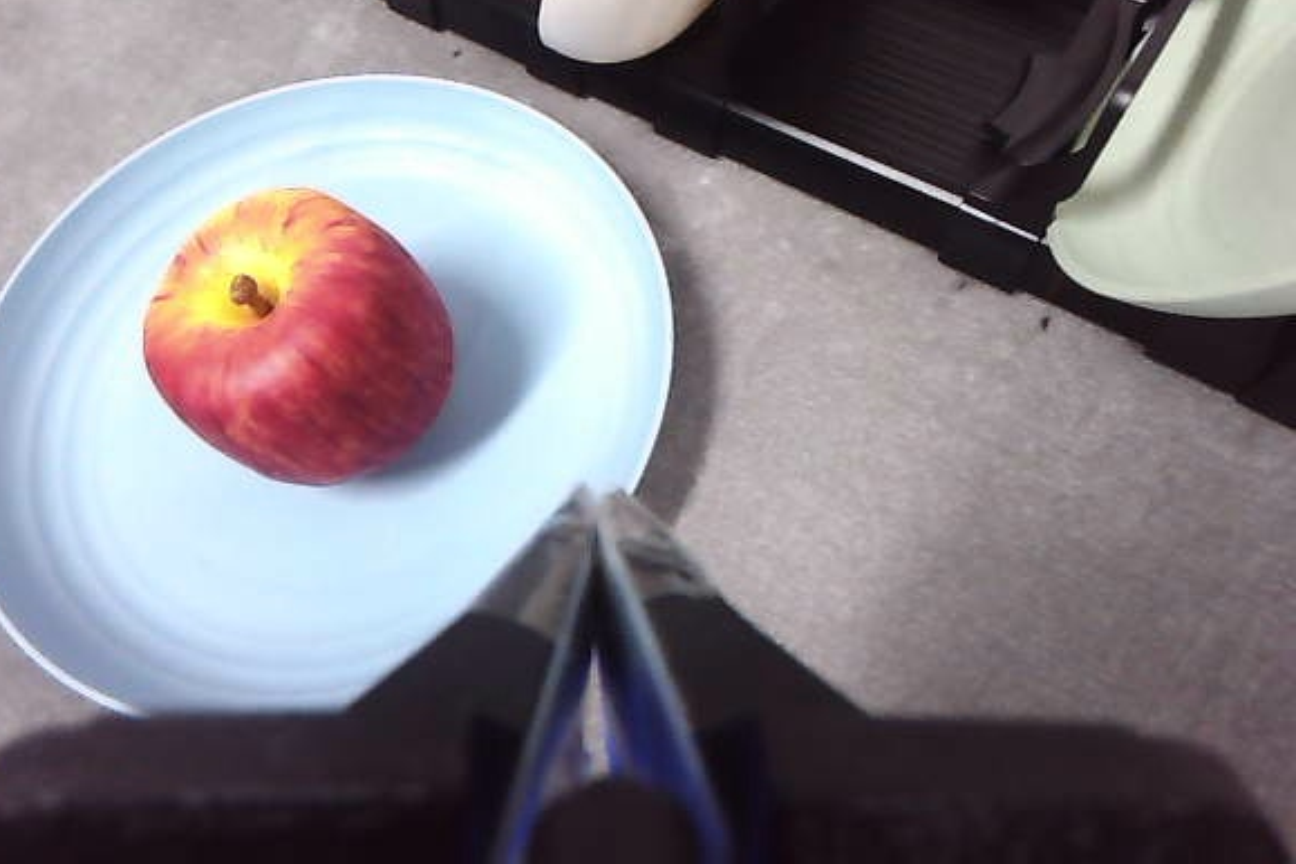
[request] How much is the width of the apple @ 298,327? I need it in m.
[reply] ~0.075 m
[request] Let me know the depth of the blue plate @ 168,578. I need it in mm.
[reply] ~271 mm
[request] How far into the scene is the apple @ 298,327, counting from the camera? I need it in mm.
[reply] ~227 mm
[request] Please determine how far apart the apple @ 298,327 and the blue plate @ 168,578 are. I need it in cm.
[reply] ~9.4 cm
